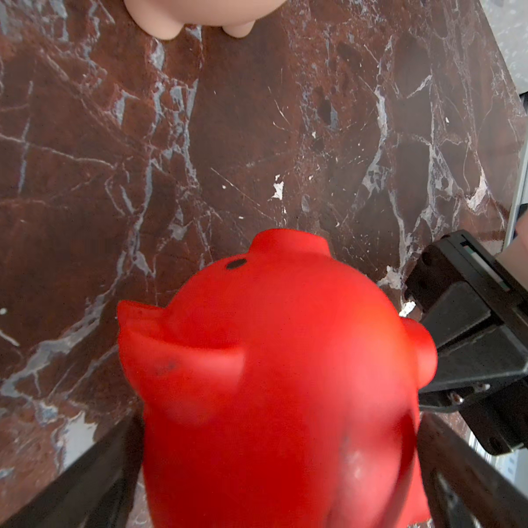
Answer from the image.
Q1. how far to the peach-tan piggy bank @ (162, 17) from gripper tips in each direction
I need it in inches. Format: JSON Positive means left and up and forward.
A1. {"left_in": 2, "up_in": 5, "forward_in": 5}

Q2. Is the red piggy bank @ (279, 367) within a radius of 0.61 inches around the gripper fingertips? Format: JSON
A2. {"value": false}

